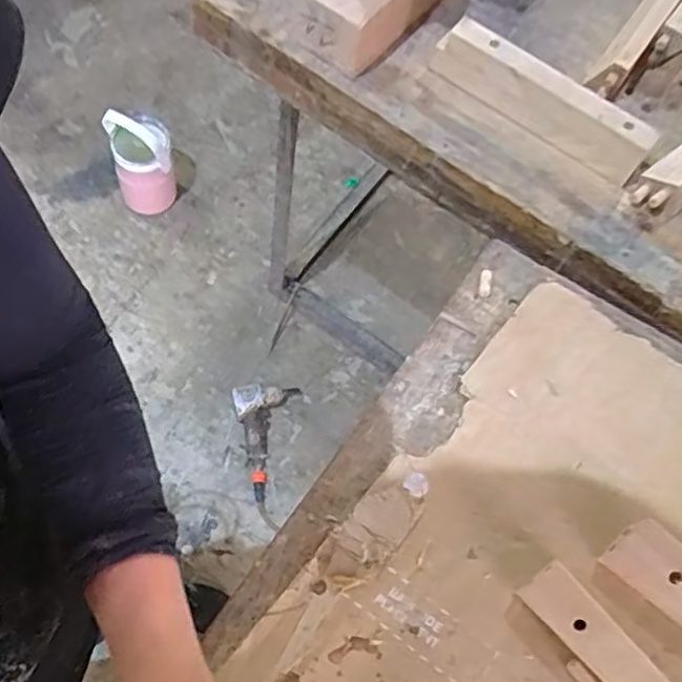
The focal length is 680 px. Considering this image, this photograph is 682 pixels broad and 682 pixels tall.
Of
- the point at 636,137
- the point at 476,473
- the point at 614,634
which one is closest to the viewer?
the point at 614,634

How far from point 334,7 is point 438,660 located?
606 millimetres

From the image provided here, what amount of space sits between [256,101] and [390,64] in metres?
1.014

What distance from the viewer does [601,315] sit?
0.660 metres

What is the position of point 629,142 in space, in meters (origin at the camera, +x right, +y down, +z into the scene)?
(0.256, -0.169, 0.709)

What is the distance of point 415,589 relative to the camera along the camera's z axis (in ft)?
1.718

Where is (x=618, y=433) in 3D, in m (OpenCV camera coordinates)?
(0.229, 0.084, 0.601)

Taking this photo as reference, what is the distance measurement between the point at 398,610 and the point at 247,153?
4.440 feet

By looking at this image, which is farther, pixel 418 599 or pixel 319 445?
pixel 319 445

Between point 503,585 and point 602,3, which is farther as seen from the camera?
point 602,3

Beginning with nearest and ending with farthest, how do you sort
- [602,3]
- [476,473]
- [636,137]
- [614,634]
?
1. [614,634]
2. [476,473]
3. [636,137]
4. [602,3]

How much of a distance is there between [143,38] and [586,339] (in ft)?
5.173

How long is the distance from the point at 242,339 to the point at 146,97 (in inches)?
28.90

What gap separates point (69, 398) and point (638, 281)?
1.825ft

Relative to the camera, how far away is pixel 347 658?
48.7 cm

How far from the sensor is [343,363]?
146.5 cm

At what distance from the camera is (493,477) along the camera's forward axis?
0.571 m

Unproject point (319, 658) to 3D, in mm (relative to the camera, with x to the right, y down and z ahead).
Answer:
(-15, 243, 485)

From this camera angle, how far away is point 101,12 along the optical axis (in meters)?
1.863

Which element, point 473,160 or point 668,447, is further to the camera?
point 473,160

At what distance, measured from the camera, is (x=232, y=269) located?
1542 millimetres

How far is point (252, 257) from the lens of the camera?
1539 millimetres

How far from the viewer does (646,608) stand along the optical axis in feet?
1.762
